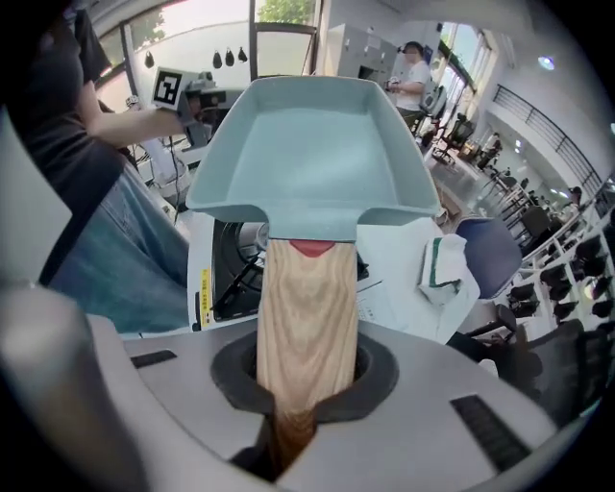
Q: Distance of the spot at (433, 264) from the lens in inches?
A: 11.0 inches
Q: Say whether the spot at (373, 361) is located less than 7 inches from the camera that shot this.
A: yep
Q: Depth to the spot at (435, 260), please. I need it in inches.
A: 11.2 inches
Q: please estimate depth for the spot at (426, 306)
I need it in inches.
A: 9.9 inches
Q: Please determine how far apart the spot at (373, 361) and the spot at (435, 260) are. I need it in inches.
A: 13.3 inches
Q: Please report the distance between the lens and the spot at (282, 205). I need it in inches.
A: 3.0 inches
